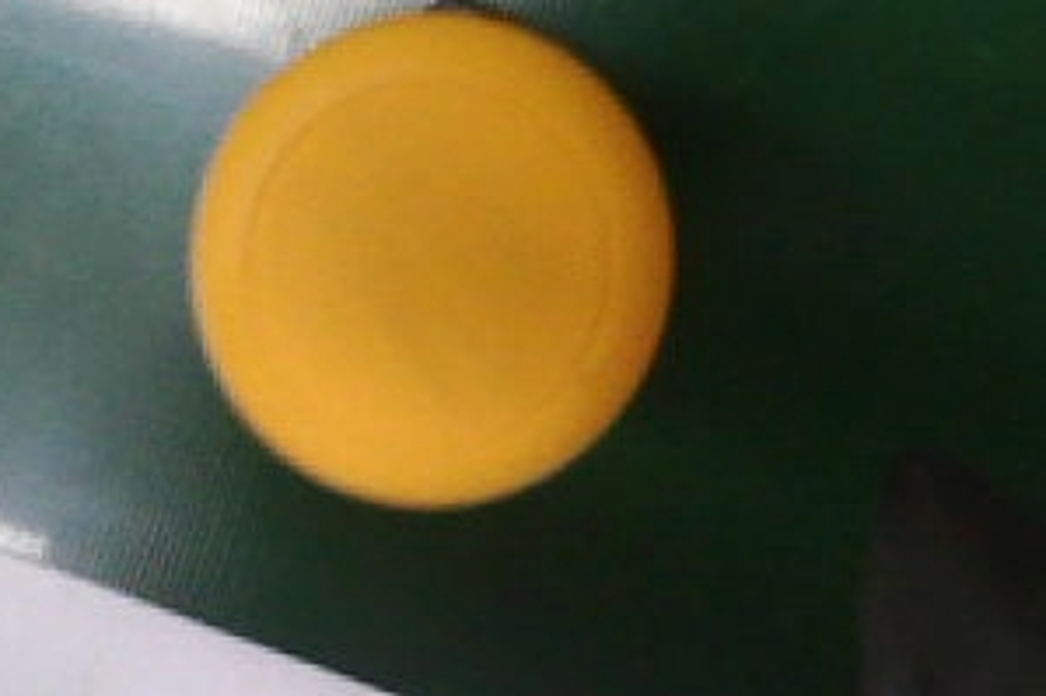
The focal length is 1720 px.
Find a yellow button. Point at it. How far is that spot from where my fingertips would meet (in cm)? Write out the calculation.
Where the fingertips would meet: at (407, 600), depth ≈ 11.7 cm
Yellow button: at (432, 218), depth ≈ 14.2 cm
Ahead = object depth - fingertip depth = 14.2 - 11.7 = 2.5 cm
Right of the fingertips ≈ 0.3 cm
Down from the fingertips ≈ -2.4 cm
Distance = √(ahead² + right² + down²) = √(2.5² + 0.3² + (-2.4)²) = 3.5 cm
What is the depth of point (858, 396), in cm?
20.1
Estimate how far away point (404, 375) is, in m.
0.142
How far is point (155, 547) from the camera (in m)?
0.210
